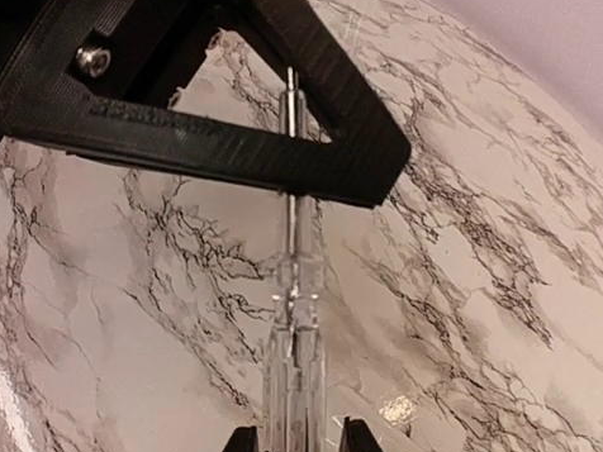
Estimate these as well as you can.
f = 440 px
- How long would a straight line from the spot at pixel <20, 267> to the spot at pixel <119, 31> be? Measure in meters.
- 0.23 m
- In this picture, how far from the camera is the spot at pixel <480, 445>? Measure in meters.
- 0.23 m
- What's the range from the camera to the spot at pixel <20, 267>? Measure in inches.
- 9 in
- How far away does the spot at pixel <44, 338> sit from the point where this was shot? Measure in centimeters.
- 22 cm
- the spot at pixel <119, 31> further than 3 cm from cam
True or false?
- true
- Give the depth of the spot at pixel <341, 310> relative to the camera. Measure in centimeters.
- 27 cm
